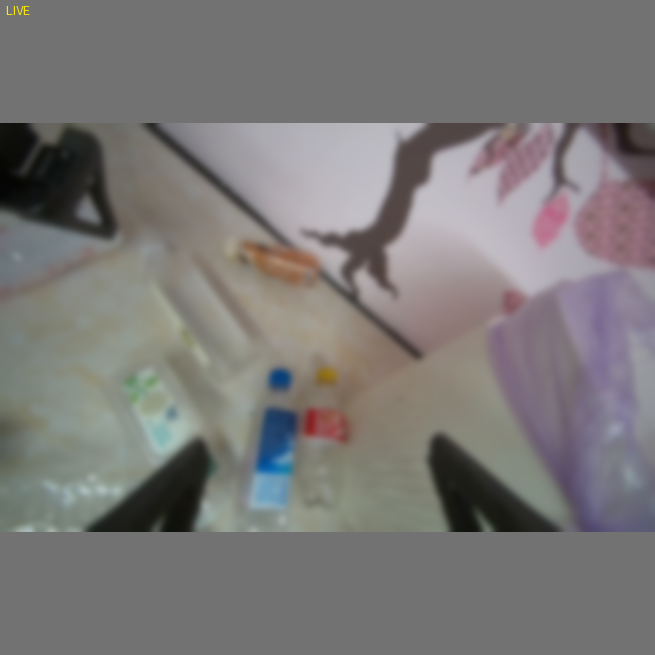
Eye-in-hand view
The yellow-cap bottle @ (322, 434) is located 21.2 cm from the end effector's fingertips.
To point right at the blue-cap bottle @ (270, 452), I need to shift 5.1 cm to the left and 15.3 cm down.
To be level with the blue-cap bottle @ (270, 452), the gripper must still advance 10.3 cm.
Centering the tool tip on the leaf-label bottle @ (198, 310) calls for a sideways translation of 15.0 cm to the left.
